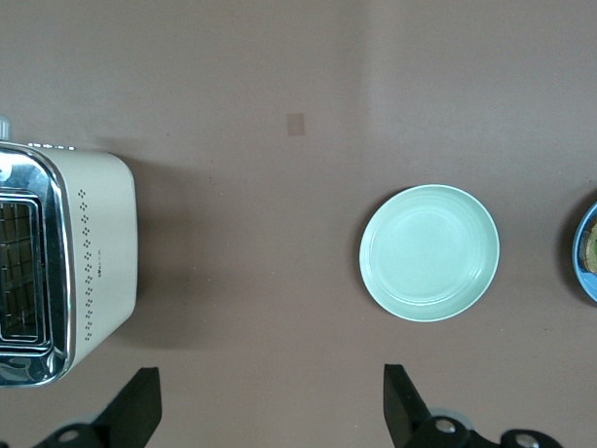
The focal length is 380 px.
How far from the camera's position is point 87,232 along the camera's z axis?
39.3cm

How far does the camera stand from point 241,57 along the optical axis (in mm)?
510

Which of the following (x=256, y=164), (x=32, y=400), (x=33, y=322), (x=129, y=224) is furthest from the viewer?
(x=32, y=400)

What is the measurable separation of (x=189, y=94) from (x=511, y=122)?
44.9cm

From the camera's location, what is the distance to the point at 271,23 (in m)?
0.504

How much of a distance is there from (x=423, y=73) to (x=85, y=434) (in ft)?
1.779

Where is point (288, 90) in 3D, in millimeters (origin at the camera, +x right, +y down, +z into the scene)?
(-13, -182, 517)

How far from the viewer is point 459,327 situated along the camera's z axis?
0.571 metres

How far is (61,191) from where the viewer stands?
0.356 meters

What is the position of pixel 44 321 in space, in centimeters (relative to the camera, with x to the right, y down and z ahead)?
(-25.5, 9.8, 37.2)

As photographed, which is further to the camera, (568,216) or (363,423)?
(363,423)

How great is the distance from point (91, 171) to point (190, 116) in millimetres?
160

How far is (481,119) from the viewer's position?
0.527 m

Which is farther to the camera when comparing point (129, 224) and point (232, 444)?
point (232, 444)

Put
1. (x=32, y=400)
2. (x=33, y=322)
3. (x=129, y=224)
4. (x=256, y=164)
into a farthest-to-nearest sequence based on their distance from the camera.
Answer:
(x=32, y=400) > (x=256, y=164) > (x=129, y=224) > (x=33, y=322)

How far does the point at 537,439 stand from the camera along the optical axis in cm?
9.3

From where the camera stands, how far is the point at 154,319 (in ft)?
1.844

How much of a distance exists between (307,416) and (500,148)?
0.497m

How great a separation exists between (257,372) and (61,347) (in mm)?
286

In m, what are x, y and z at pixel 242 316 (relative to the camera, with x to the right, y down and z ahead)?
(-0.083, 0.138, 0.564)

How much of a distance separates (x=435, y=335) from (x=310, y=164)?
32.3 cm

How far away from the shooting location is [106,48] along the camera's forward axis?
19.89 inches

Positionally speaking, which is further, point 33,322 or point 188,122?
point 188,122
